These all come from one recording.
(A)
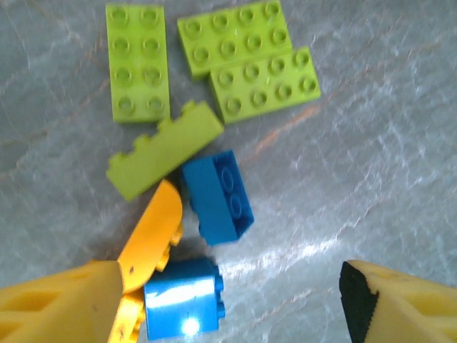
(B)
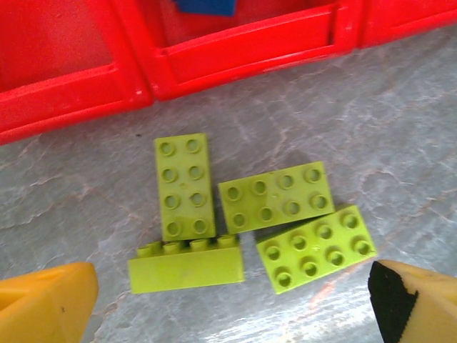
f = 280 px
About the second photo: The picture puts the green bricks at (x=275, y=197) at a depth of 16.5cm.
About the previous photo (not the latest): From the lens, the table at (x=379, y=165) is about 20.2cm away.
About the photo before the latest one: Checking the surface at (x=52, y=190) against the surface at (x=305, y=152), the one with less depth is the surface at (x=52, y=190).
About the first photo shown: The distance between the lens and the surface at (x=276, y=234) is 19.1cm.
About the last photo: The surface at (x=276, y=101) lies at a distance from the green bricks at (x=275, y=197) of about 6.7cm.
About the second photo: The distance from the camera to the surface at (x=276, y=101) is 19.0cm.
